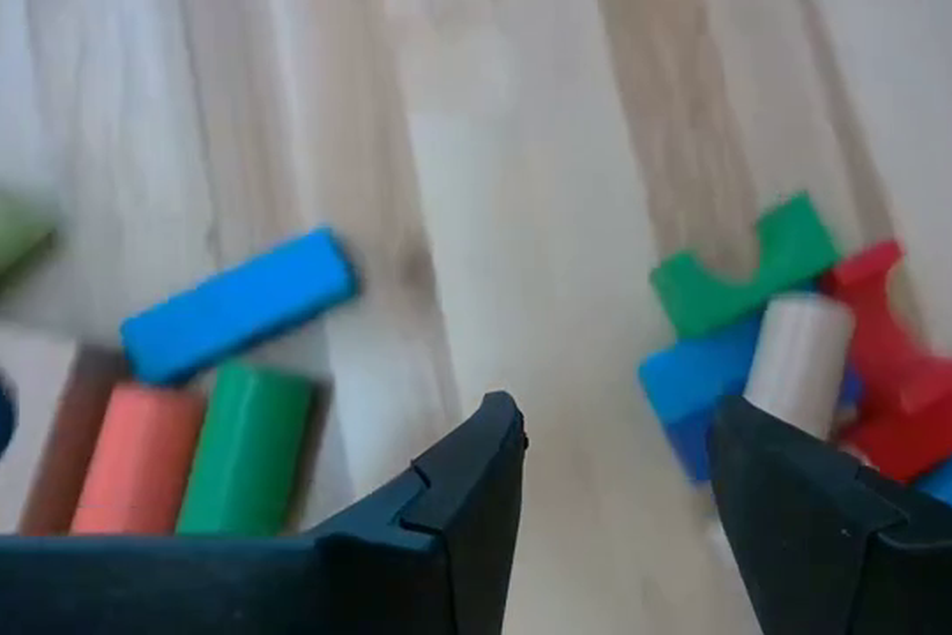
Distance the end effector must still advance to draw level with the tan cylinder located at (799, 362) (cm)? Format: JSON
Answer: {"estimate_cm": 7.5}
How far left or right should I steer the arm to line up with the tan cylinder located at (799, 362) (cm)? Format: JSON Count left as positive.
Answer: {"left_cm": -6.8}
